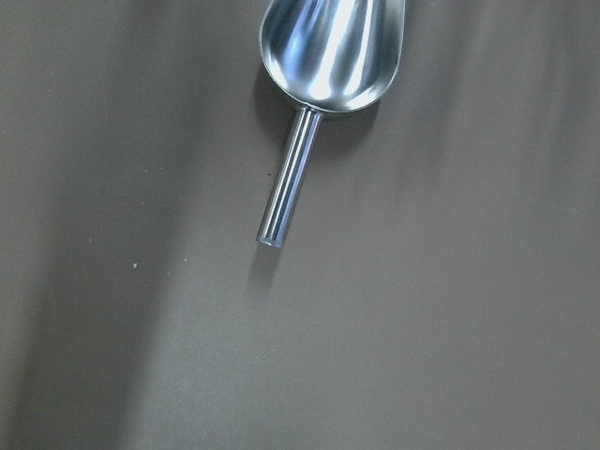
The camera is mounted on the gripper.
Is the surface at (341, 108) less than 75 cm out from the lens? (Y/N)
Y
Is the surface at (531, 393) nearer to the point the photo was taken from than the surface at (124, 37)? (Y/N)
N
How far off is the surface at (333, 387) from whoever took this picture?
34.6 cm
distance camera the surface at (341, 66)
30.9 cm
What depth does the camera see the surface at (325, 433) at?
34.8 cm
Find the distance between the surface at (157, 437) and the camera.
33.3 cm
